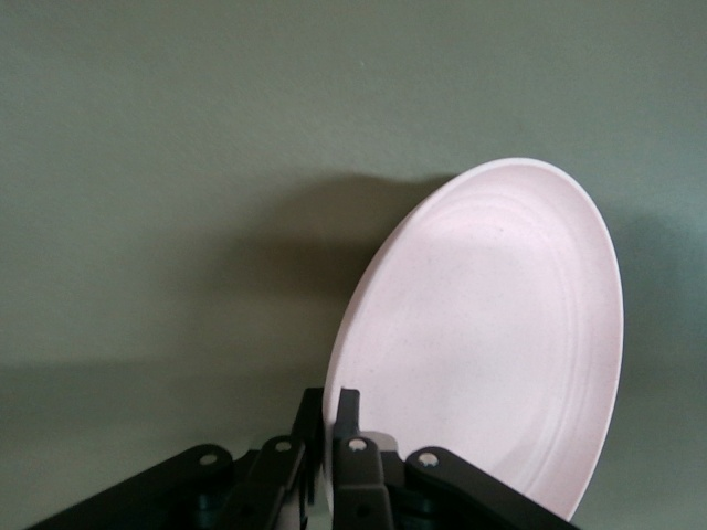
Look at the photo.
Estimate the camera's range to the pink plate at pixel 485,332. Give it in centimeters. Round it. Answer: 22 cm
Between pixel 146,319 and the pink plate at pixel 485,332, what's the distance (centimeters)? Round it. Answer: 16 cm
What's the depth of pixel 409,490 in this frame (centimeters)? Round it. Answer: 11 cm
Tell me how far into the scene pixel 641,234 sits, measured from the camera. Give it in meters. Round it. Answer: 0.33 m
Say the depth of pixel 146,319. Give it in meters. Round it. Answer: 0.19 m
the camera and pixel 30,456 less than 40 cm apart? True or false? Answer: true
